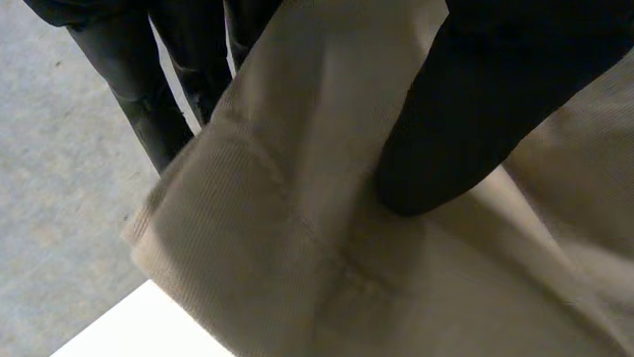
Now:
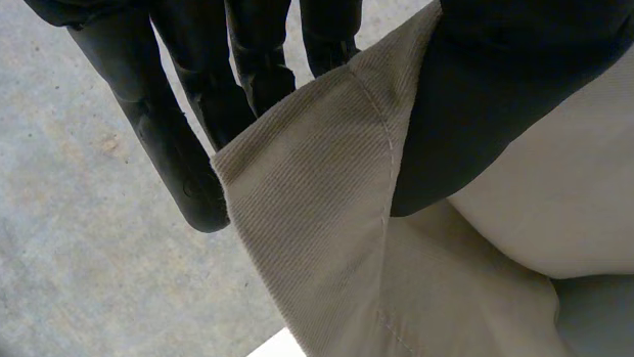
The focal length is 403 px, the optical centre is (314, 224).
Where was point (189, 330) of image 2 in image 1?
[62, 269]
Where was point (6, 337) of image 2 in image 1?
out of view
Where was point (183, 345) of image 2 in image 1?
[56, 285]
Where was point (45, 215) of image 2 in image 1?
out of view
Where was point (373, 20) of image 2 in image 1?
out of view
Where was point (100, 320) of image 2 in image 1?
out of view
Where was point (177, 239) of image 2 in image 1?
[32, 168]
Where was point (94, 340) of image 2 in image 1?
out of view
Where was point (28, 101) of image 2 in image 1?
out of view
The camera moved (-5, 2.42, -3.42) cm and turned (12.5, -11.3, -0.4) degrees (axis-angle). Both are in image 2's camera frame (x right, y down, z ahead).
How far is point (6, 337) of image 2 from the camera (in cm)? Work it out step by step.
Match in image 1: out of view, so can't triangulate
Depth ≈ 60.8 cm
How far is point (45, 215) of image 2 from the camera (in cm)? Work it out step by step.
Match in image 1: out of view, so can't triangulate
Depth ≈ 61.0 cm
